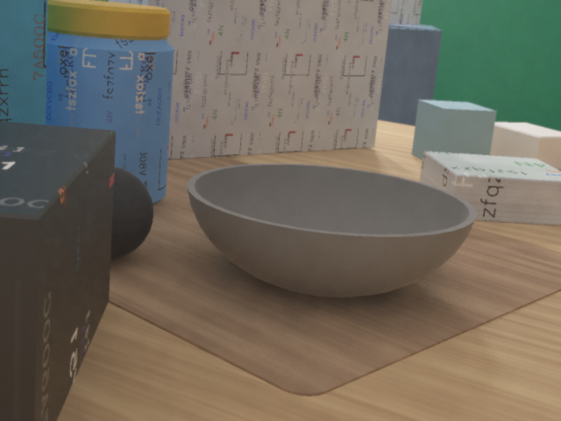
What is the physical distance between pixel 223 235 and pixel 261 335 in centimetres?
4.5

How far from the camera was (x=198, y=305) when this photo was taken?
32.5 centimetres

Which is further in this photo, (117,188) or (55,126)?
(117,188)

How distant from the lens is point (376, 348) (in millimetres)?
300

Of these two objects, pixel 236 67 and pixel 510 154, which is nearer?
pixel 236 67

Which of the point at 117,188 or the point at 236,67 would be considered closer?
the point at 117,188

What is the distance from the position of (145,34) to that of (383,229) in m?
0.148

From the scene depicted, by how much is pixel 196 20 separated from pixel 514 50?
11.577 feet

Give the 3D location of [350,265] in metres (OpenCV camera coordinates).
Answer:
(0.025, 0.020, 0.312)

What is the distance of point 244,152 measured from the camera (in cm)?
61.3

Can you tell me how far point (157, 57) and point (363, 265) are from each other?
0.558ft

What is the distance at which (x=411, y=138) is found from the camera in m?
0.766

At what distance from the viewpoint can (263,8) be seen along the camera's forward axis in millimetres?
592

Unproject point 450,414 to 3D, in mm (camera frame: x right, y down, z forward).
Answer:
(51, 61, 259)

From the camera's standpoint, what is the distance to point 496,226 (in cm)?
48.5

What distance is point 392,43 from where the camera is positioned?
6.866ft

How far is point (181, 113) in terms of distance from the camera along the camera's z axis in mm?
573
